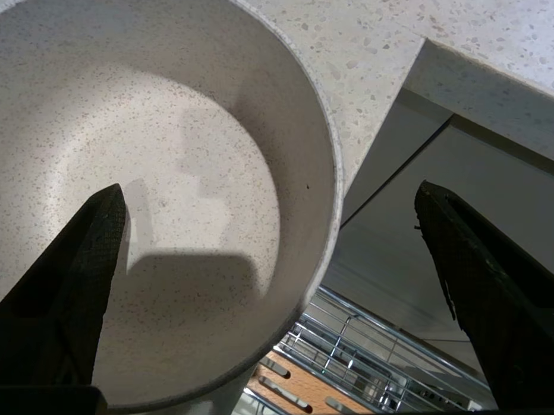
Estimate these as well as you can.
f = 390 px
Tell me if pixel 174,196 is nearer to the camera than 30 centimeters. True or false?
True.
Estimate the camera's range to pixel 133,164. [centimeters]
Roughly 17.4 centimeters from the viewpoint.
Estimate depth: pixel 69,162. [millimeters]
Its depth is about 168 millimeters.
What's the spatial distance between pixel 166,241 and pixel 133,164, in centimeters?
Roughly 4.0 centimeters in a straight line.
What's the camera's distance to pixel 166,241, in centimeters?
Approximately 16.7 centimeters.
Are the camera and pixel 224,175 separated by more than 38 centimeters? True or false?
False.
